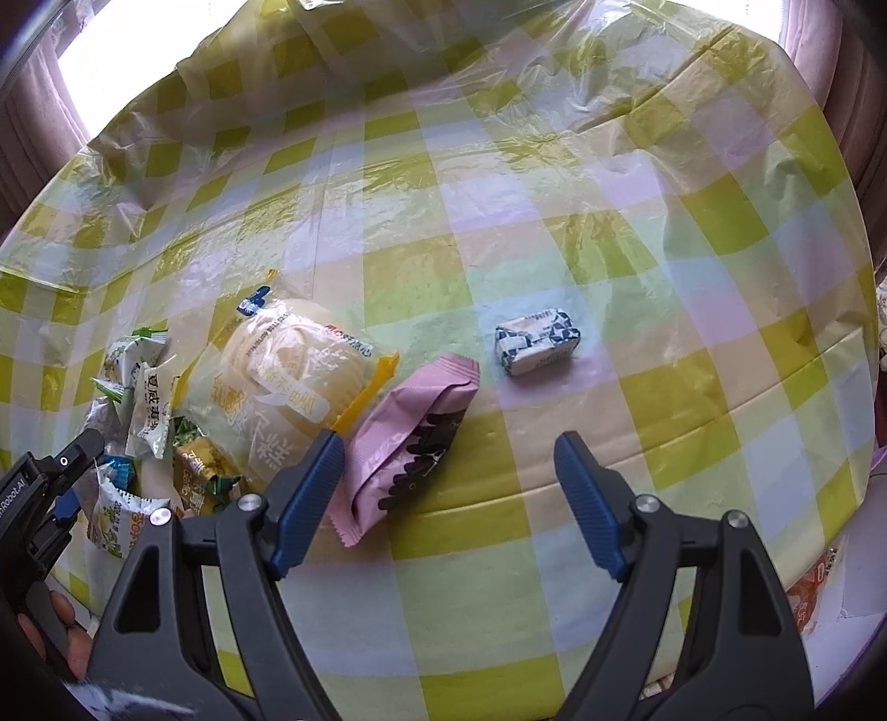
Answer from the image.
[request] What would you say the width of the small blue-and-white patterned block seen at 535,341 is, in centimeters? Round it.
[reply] approximately 2 cm
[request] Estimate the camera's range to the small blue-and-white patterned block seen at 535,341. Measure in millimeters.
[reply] approximately 143 mm
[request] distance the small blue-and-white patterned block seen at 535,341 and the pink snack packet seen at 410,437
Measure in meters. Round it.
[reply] approximately 0.07 m
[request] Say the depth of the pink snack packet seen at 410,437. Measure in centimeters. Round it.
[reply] approximately 12 cm
